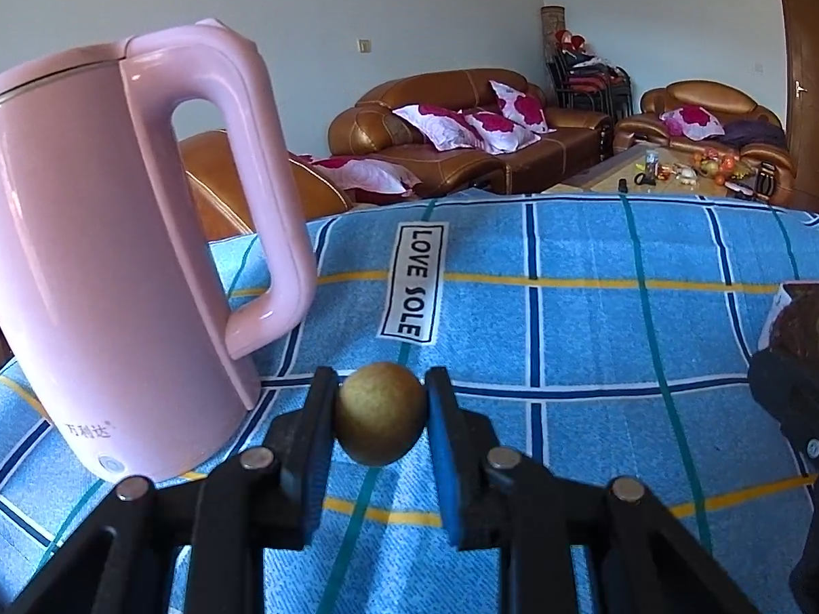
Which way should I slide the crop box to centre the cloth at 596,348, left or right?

Right.

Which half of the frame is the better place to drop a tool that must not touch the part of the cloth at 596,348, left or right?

Left.

